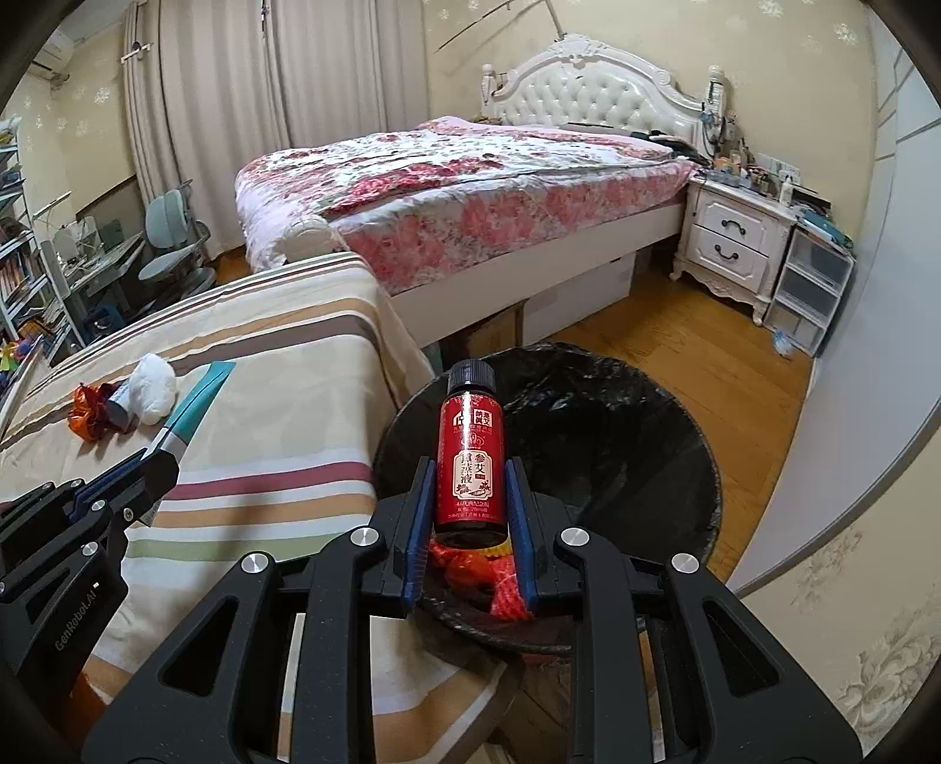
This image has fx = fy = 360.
What's the camera's distance to the red bottle? Answer in centimeters. Answer: 10.2
How wide do my fingers need to spread to hold the red bottle? Answer in centimeters. Answer: 2.2
